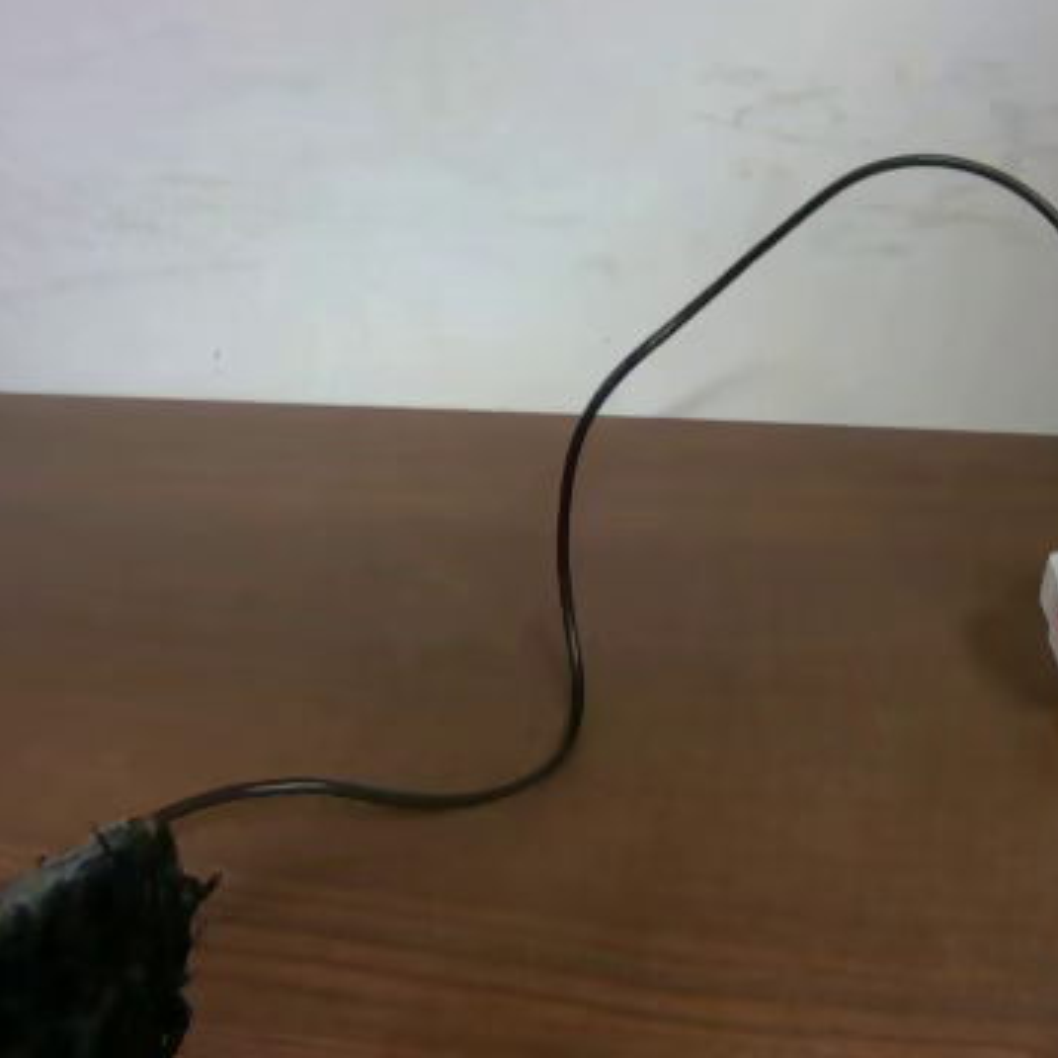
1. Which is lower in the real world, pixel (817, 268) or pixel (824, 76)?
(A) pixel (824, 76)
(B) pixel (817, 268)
(B) pixel (817, 268)
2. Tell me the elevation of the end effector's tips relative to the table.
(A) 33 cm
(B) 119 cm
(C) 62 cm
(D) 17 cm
(D) 17 cm
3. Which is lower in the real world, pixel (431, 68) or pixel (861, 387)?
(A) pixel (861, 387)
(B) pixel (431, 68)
(A) pixel (861, 387)
